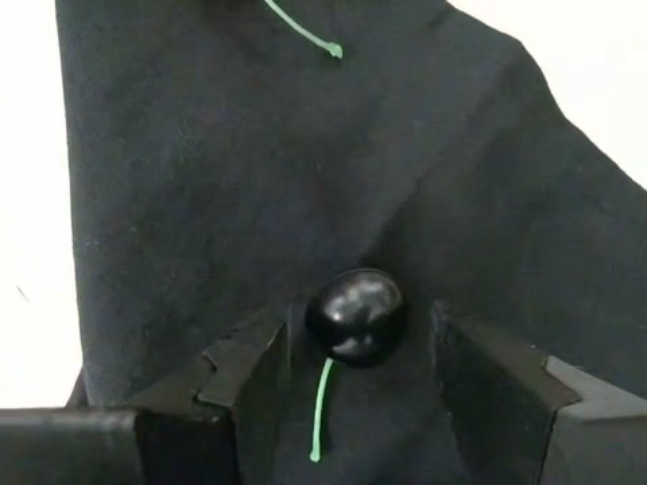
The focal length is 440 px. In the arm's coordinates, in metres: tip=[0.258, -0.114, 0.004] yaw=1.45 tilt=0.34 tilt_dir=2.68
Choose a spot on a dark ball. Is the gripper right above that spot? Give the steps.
Dark ball: pixel (356, 309)
Where the gripper would land: (368, 323)
Offset right in the picture: about -0.004 m
Offset up in the picture: about 0.005 m
Picture right, in the arm's axes = (cos(yaw), sin(yaw)) = (cos(1.45), sin(1.45)) = (0.121, 0.993)
Picture up, in the arm's axes = (-sin(yaw), cos(yaw)) = (-0.993, 0.121)
Move = offset right * picture right + offset up * picture up = -0.004 * (0.121, 0.993) + 0.005 * (-0.993, 0.121) = (-0.005, -0.003) m
Target = tip + move = (0.258, -0.114) + (-0.005, -0.003) = (0.253, -0.117) m
Distance to move = sqrt((-0.005)^2 + (-0.003)^2) = 0.006 m
Lined up (within 0.02 m)? 0.006 < 0.02, so yes
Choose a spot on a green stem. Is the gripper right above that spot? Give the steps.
Green stem: pixel (317, 445)
Where the gripper would land: (368, 323)
Offset right in the picture: about -0.012 m
Offset up in the picture: about -0.036 m
Picture right, in the arm's axes = (cos(yaw), sin(yaw)) = (cos(1.45), sin(1.45)) = (0.121, 0.993)
Picture up, in the arm's axes = (-sin(yaw), cos(yaw)) = (-0.993, 0.121)
Move = offset right * picture right + offset up * picture up = -0.012 * (0.121, 0.993) + (-0.036) * (-0.993, 0.121) = (0.034, -0.016) m
Target = tip + move = (0.258, -0.114) + (0.034, -0.016) = (0.292, -0.130) m
Distance to move = sqrt(0.034^2 + (-0.016)^2) = 0.038 m
Lined up (within 0.02 m)? 0.038 >= 0.02, so no
